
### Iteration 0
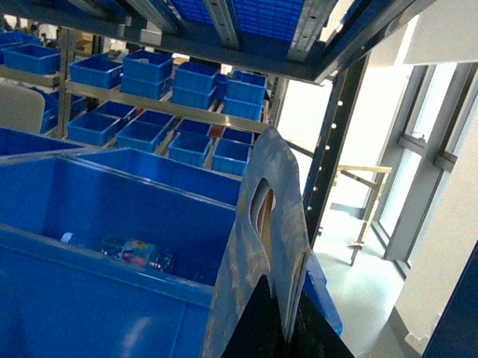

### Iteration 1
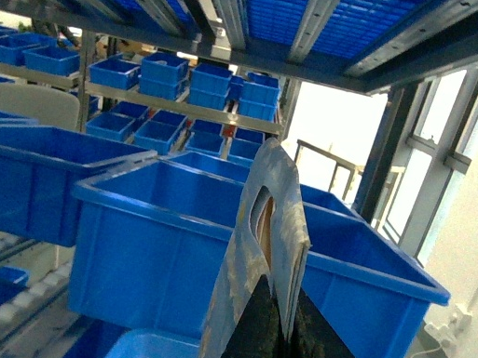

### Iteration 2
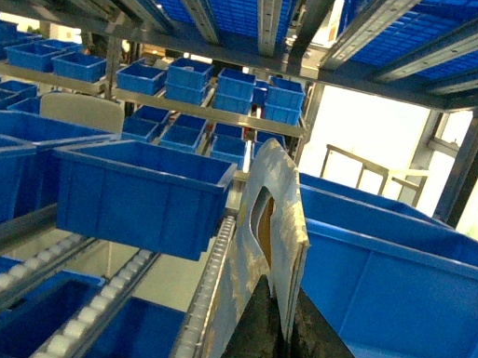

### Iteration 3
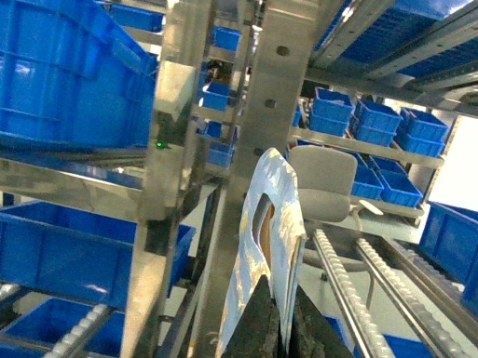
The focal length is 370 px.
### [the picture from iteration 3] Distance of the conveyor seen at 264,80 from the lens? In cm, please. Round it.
40 centimetres

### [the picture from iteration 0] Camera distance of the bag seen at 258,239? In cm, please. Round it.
11 centimetres

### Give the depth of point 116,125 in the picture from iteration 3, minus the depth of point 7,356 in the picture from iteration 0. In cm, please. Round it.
23 centimetres

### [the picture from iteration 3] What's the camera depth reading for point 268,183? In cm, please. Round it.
13 centimetres

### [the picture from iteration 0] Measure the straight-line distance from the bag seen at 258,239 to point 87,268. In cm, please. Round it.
26 centimetres

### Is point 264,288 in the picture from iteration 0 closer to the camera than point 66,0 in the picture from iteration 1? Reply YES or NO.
YES

